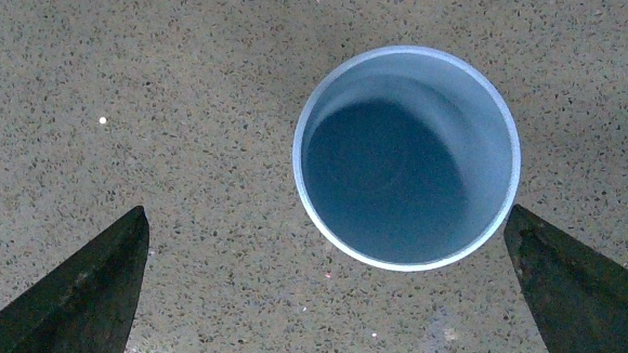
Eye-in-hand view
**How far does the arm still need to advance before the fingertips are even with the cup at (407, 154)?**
5 in

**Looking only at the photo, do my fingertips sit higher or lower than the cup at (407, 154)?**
lower

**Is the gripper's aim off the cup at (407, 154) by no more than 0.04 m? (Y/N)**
N

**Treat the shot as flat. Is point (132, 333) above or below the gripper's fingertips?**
below

